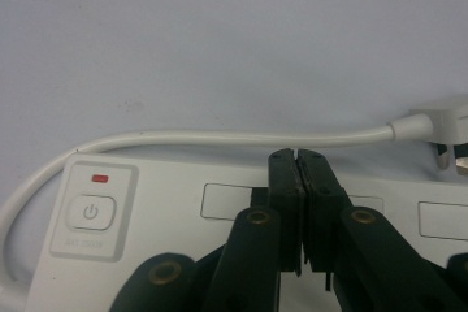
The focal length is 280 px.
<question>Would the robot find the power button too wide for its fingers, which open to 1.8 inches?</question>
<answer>no</answer>
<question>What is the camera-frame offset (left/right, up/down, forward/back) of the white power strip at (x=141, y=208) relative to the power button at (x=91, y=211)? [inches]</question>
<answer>0.8 right, then 0.0 up, then 0.1 forward</answer>
